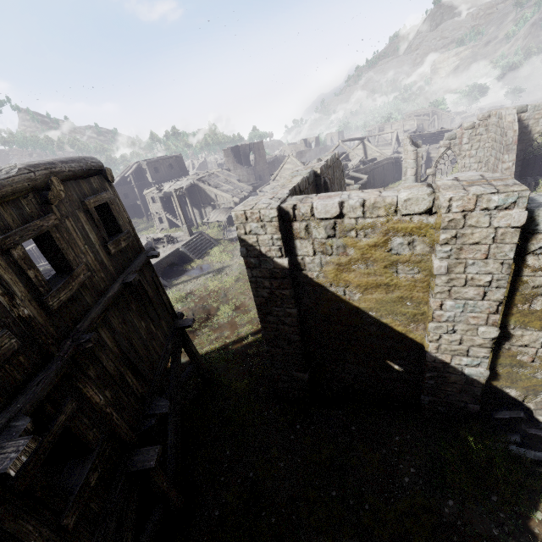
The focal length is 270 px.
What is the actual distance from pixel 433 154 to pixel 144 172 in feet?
146

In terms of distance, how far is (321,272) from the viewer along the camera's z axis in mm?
7266

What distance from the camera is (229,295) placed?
1939 centimetres

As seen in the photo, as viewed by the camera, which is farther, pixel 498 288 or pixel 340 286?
pixel 340 286

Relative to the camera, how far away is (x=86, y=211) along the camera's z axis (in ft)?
21.0

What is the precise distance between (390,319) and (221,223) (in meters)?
30.7

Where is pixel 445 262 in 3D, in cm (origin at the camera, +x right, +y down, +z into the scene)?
(363, -17, 565)

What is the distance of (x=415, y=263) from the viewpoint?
6.20 meters

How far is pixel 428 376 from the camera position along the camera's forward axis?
729 centimetres

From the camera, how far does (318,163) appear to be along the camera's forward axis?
11438mm

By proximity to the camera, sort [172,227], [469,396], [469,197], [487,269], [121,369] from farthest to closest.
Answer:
[172,227]
[469,396]
[121,369]
[487,269]
[469,197]

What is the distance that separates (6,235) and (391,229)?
709 cm

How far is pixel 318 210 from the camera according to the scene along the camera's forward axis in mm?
6410

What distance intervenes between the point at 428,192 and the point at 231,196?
30427 mm

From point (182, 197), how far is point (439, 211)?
1410 inches

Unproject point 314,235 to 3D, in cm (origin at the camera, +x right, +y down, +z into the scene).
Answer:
(110, -88, 682)

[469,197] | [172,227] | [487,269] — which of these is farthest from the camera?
[172,227]

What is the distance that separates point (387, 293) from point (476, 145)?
20208 millimetres

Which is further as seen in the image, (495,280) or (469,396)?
(469,396)

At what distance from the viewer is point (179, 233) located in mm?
29203

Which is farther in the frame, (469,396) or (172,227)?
(172,227)

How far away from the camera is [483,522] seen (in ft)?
18.6

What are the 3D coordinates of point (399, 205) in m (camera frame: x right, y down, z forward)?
(2.72, -1.39, 5.75)
